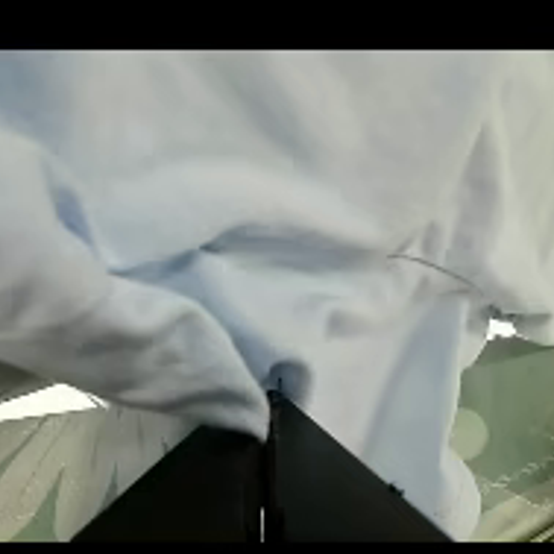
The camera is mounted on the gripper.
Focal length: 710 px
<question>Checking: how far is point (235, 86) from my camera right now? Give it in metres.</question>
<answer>Roughly 0.147 m.</answer>
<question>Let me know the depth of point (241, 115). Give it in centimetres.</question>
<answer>Roughly 15.2 cm.</answer>
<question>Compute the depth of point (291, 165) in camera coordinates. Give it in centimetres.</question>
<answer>Roughly 16.6 cm.</answer>
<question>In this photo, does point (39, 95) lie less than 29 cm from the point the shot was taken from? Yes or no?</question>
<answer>Yes.</answer>
